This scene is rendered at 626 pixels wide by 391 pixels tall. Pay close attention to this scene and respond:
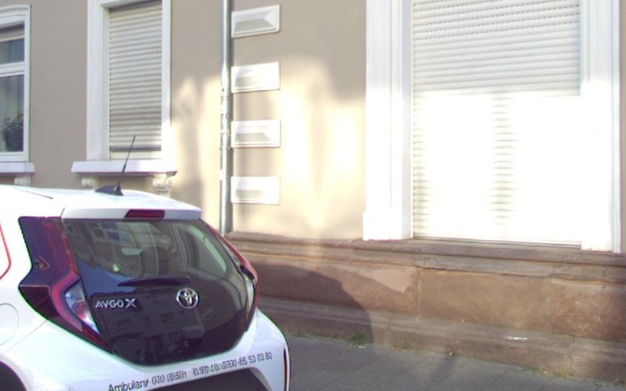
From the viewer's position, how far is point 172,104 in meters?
8.18

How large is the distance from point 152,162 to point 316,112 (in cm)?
207

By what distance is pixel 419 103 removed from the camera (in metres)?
6.88

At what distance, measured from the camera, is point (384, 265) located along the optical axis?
6656 millimetres

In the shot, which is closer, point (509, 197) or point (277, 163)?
point (509, 197)

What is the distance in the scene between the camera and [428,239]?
6.85 metres

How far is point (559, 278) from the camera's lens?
5971mm

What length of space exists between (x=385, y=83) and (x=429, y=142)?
2.08ft

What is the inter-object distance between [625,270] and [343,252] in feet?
7.23

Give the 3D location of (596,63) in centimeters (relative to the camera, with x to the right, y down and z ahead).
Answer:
(202, -94, 593)

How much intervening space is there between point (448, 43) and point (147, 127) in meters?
3.59

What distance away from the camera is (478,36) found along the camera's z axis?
21.7 ft

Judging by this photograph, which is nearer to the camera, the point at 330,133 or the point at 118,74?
the point at 330,133

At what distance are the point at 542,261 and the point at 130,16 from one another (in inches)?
208

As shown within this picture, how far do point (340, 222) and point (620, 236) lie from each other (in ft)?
7.24

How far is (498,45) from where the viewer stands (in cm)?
652

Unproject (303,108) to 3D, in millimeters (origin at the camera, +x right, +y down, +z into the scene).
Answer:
(-96, -778, 7107)

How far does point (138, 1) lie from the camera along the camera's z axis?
8566mm

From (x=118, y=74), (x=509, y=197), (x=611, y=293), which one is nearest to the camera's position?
(x=611, y=293)

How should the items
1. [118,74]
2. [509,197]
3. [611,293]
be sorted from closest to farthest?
1. [611,293]
2. [509,197]
3. [118,74]

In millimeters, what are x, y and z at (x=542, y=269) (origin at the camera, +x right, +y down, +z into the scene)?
(1650, 520, 6033)

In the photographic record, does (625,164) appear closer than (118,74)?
Yes

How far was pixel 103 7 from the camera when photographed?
8779 millimetres
